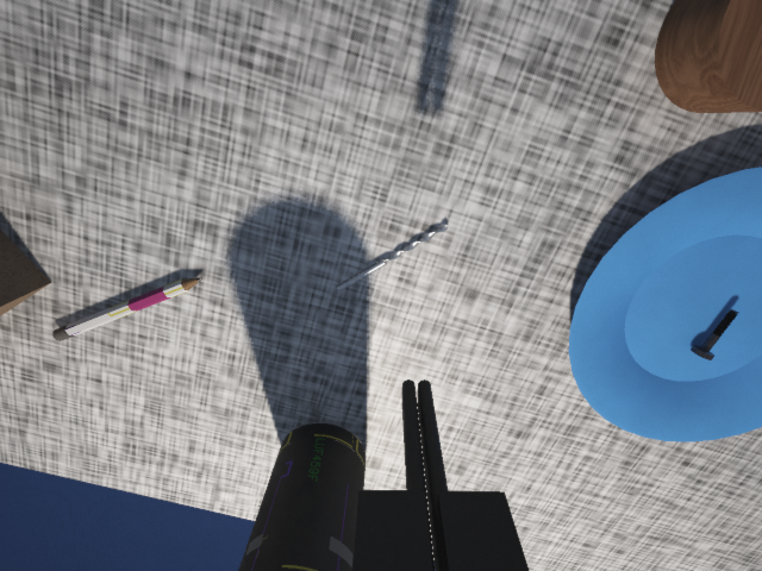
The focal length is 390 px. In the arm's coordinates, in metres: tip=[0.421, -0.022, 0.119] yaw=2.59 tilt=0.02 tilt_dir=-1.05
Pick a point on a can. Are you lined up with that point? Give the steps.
Can: pixel (310, 503)
Going straight down, the gripper lands at: (407, 291)
Error right in the image ≈ -0.044 m
Error up in the image ≈ -0.083 m
Image right, in the arm's axes = (cos(yaw), sin(yaw)) = (cos(2.59), sin(2.59)) = (-0.852, 0.524)
Image up, in the arm's axes = (-sin(yaw), cos(yaw)) = (-0.524, -0.852)
Move = error right · image right + error up · image up = -0.044 · (-0.852, 0.524) + (-0.083) · (-0.524, -0.852) = (0.081, 0.048) m
Target = tip + move = (0.421, -0.022) + (0.081, 0.048) = (0.502, 0.026) m
Length of the move = √(0.081² + 0.048²) = 0.094 m
Lined up (within 0.02 m)? 0.094 ≥ 0.02, so no
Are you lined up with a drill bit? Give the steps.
Drill bit: pixel (391, 257)
Going straight down, the gripper lands at: (407, 291)
Error right in the image ≈ -0.008 m
Error up in the image ≈ 0.019 m
Image right, in the arm's axes = (cos(yaw), sin(yaw)) = (cos(2.59), sin(2.59)) = (-0.852, 0.524)
Image up, in the arm's axes = (-sin(yaw), cos(yaw)) = (-0.524, -0.852)
Move = error right · image right + error up · image up = -0.008 · (-0.852, 0.524) + 0.019 · (-0.524, -0.852) = (-0.003, -0.020) m
Target = tip + move = (0.421, -0.022) + (-0.003, -0.020) = (0.418, -0.042) m
Length of the move = √((-0.003)² + (-0.020)²) = 0.02022 m
Lined up (within 0.02 m)? 0.02022 ≥ 0.02, so no
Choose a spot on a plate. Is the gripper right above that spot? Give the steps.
Plate: pixel (678, 312)
Going straight down, the gripper lands at: (407, 291)
Error right in the image ≈ 0.137 m
Error up in the image ≈ -0.007 m
Image right, in the arm's axes = (cos(yaw), sin(yaw)) = (cos(2.59), sin(2.59)) = (-0.852, 0.524)
Image up, in the arm's axes = (-sin(yaw), cos(yaw)) = (-0.524, -0.852)
Move = error right · image right + error up · image up = 0.137 · (-0.852, 0.524) + (-0.007) · (-0.524, -0.852) = (-0.113, 0.078) m
Target = tip + move = (0.421, -0.022) + (-0.113, 0.078) = (0.308, 0.056) m
Length of the move = √((-0.113)² + 0.078²) = 0.137 m
Lined up (within 0.02 m)? 0.137 ≥ 0.02, so no
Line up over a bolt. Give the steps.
Bolt: pixel (714, 337)
Going straight down, the gripper lands at: (407, 291)
Error right in the image ≈ 0.154 m
Error up in the image ≈ -0.017 m
Image right, in the arm's axes = (cos(yaw), sin(yaw)) = (cos(2.59), sin(2.59)) = (-0.852, 0.524)
Image up, in the arm's axes = (-sin(yaw), cos(yaw)) = (-0.524, -0.852)
Move = error right · image right + error up · image up = 0.154 · (-0.852, 0.524) + (-0.017) · (-0.524, -0.852) = (-0.122, 0.095) m
Target = tip + move = (0.421, -0.022) + (-0.122, 0.095) = (0.299, 0.073) m
Length of the move = √((-0.122)² + 0.095²) = 0.155 m
Lined up before the move (within 0.02 m)? 0.155 ≥ 0.02, so no
